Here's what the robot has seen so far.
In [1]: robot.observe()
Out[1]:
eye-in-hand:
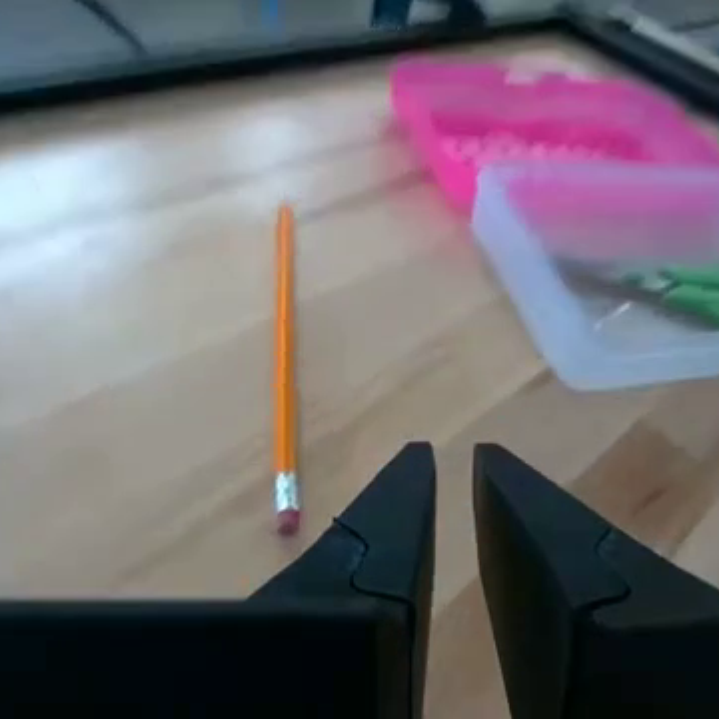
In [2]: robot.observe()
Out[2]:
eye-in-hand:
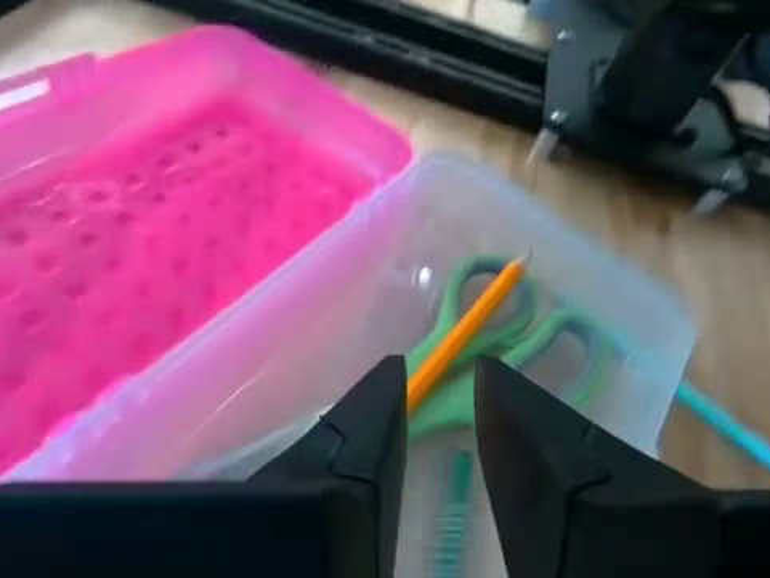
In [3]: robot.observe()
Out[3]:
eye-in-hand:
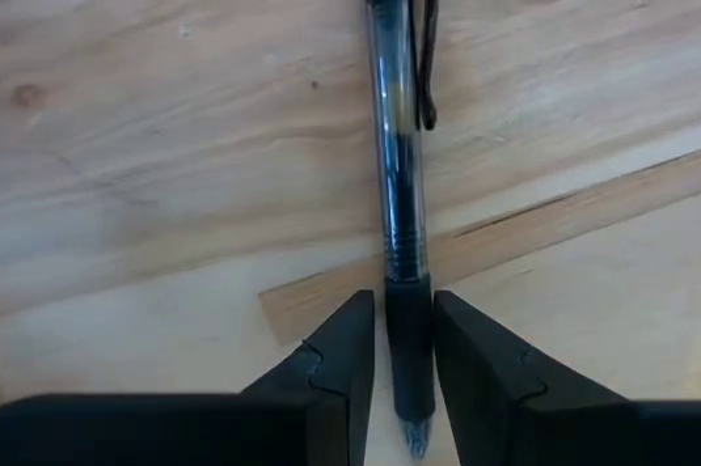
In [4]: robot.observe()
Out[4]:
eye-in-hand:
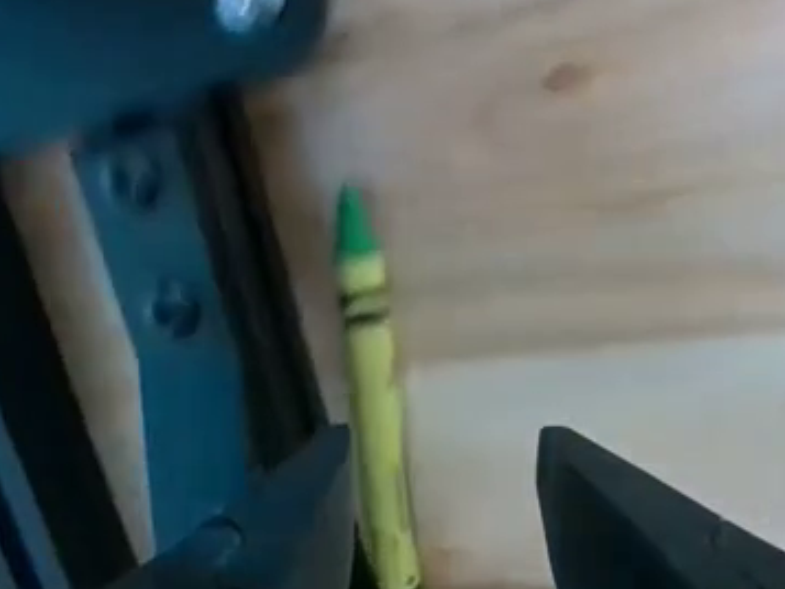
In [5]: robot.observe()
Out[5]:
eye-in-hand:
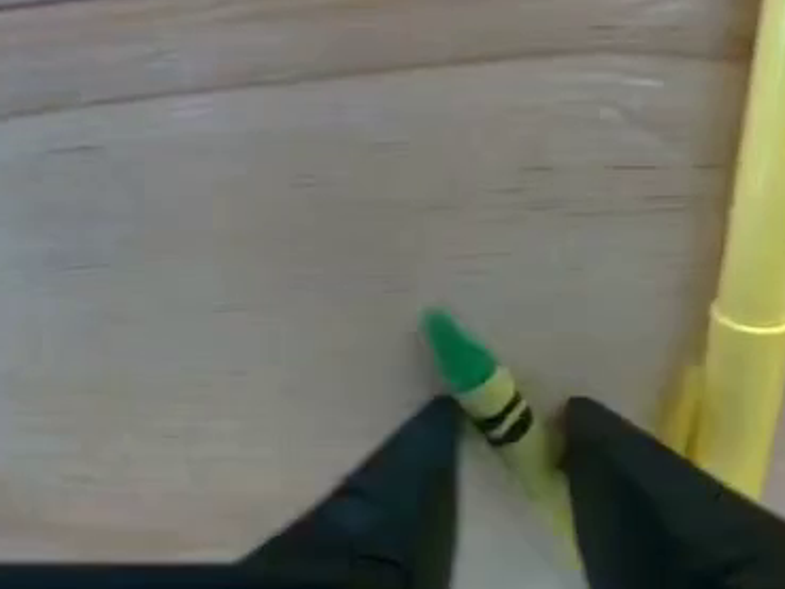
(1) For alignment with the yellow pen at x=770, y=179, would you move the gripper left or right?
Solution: right
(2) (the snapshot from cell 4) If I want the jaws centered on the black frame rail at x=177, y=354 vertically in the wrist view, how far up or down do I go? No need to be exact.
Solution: 15 millimeters up
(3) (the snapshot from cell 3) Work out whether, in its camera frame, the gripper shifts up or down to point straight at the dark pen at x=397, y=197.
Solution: up
